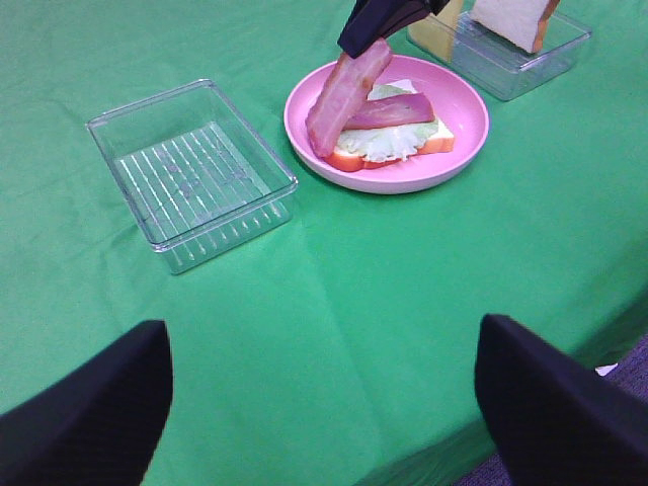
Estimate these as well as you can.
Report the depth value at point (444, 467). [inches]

14.8 in

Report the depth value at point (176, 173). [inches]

20.0 in

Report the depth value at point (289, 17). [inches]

28.1 in

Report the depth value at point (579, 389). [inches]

3.3 in

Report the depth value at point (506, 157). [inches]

20.4 in

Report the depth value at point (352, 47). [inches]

16.9 in

